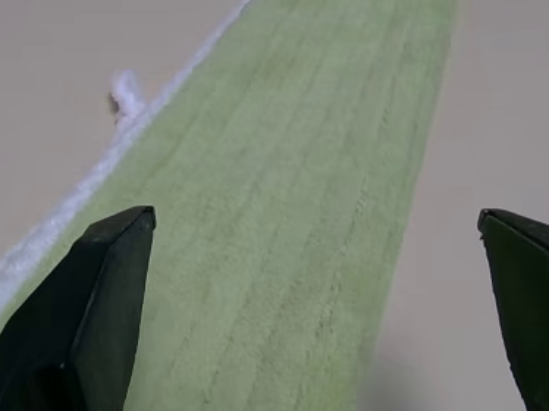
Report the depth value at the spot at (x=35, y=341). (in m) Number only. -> 0.077
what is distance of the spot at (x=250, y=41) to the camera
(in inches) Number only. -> 10.0
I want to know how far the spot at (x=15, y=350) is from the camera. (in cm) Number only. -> 7.5
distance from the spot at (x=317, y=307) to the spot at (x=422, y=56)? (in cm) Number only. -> 13.6
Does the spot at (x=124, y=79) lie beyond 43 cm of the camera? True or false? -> False
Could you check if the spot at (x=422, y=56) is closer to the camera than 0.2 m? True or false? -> False
